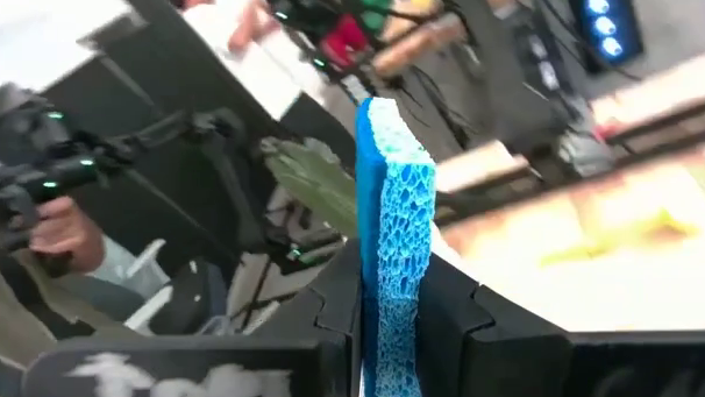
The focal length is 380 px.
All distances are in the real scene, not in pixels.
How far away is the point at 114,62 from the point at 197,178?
3.277 feet

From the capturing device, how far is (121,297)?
2.092m

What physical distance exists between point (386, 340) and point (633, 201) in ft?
1.897

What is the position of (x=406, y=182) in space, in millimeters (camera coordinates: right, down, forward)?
(11, -3, 74)

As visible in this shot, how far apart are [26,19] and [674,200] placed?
372.6 cm

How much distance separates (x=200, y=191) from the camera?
2953mm

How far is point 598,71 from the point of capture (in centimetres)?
198.3

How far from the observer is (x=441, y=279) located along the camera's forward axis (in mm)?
78

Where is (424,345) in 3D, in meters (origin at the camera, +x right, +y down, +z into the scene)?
(0.016, 0.032, 0.083)

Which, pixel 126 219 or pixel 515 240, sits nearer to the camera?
pixel 515 240

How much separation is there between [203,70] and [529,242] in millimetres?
3161

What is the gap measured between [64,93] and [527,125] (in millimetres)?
2894

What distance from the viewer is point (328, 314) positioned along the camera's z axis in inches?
2.49

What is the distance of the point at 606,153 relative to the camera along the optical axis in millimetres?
567

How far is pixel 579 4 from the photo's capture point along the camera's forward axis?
180.0 cm

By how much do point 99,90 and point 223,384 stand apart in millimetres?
3144

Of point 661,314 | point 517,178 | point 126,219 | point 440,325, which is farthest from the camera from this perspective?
point 126,219

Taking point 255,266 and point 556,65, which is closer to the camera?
point 556,65

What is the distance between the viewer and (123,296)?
6.942 ft

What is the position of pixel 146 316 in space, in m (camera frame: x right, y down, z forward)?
(-0.960, 0.546, 1.753)

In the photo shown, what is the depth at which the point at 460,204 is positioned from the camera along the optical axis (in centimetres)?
66.7

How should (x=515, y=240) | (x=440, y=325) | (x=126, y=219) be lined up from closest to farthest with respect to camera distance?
(x=440, y=325), (x=515, y=240), (x=126, y=219)
